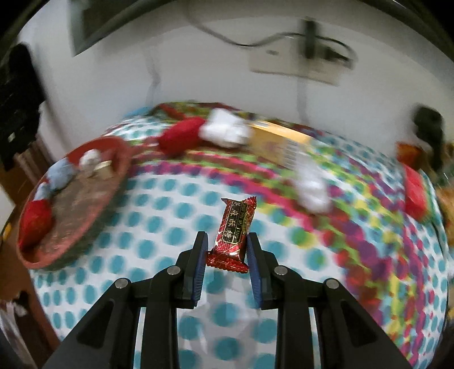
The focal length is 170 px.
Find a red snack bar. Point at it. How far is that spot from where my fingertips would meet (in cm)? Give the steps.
Where the fingertips would meet: pixel (228, 240), depth ~ 12.9 cm
Red snack bar: pixel (234, 227), depth ~ 11.6 cm
Ahead = object depth - fingertip depth = 11.6 - 12.9 = -1.3 cm
Right of the fingertips ~ 0.4 cm
Down from the fingertips ~ -1.3 cm
Total distance = sqrt(ahead**2 + right**2 + down**2) = sqrt((-1.3)**2 + 0.4**2 + (-1.3)**2) = 1.9 cm
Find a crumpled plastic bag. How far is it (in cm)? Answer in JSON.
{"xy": [312, 190], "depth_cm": 17.8}
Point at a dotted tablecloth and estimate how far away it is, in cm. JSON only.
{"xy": [159, 227], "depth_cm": 19.3}
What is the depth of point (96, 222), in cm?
17.1
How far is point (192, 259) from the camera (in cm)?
8.6
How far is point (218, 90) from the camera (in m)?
0.341
